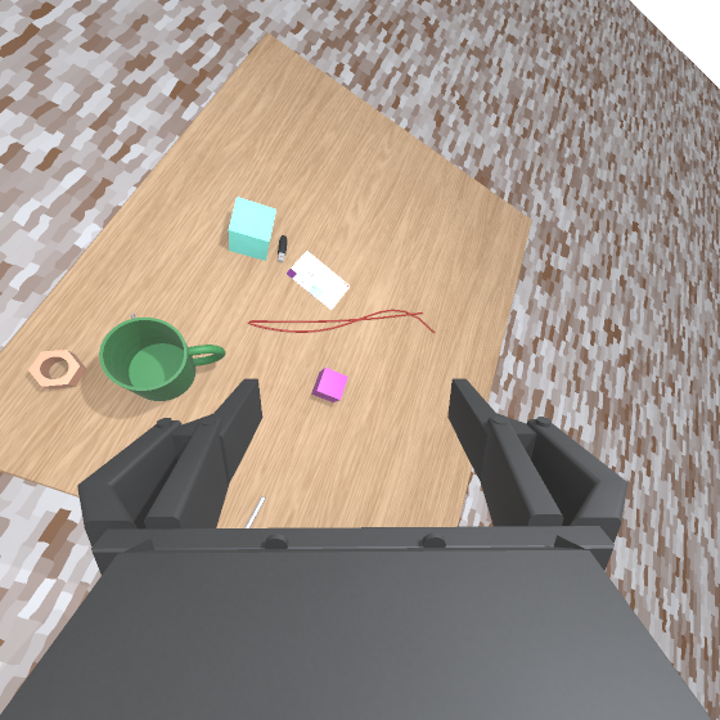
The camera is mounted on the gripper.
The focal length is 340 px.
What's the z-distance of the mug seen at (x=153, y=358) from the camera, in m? 0.414 metres
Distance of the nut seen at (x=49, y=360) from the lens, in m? 0.370 metres
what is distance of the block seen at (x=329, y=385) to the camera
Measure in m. 0.453 metres
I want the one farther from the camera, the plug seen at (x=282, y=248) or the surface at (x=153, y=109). the surface at (x=153, y=109)
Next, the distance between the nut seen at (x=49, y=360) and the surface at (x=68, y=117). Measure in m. 1.251 metres
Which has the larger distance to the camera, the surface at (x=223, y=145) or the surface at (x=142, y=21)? the surface at (x=142, y=21)
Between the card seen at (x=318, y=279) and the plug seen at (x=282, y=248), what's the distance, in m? 0.068 metres
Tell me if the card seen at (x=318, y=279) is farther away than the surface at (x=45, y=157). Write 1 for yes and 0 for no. 0
